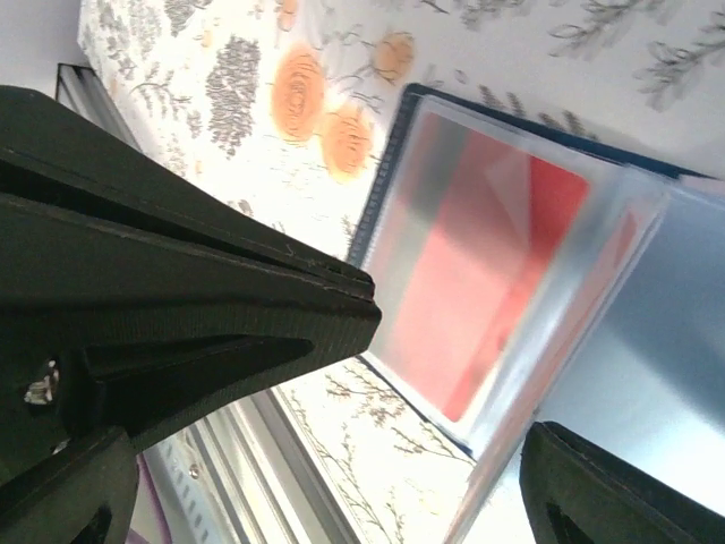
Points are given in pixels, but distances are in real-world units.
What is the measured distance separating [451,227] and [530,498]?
0.087 metres

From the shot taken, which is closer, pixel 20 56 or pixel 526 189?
pixel 526 189

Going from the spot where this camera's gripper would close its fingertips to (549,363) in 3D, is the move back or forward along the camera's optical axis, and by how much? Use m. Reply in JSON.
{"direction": "forward", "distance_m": 0.047}

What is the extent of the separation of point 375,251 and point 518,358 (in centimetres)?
6.6

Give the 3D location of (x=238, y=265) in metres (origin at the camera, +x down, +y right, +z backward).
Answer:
(-0.001, -0.021, -0.079)

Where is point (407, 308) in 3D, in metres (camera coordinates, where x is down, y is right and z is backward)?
(0.013, 0.016, -0.178)

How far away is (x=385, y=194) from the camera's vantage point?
0.181 meters

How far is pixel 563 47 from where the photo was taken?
0.443 feet

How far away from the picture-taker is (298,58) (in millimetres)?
214

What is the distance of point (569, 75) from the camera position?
135 mm

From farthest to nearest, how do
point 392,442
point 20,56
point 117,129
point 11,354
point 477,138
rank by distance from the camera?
point 20,56
point 117,129
point 392,442
point 477,138
point 11,354

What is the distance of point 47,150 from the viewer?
71 mm

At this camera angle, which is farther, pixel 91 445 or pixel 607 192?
pixel 607 192

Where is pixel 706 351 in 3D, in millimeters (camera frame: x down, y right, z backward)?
(18, 78, -116)

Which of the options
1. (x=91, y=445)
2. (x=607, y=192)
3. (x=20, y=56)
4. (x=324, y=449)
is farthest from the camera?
(x=20, y=56)

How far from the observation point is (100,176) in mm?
74

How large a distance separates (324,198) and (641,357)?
0.431ft

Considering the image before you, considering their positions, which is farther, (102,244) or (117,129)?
(117,129)

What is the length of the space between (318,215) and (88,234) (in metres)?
0.150

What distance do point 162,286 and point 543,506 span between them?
0.259ft

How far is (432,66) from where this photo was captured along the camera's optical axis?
16.5cm

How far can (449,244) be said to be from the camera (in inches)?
6.37

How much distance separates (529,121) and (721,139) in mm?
45

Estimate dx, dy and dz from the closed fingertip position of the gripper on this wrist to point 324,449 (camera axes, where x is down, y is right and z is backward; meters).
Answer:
(0.048, -0.012, -0.130)

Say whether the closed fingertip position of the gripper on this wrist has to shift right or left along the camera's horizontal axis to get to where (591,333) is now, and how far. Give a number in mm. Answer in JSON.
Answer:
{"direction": "right", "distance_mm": 66}

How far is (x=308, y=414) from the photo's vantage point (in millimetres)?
231

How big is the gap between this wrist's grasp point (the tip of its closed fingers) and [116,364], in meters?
0.053
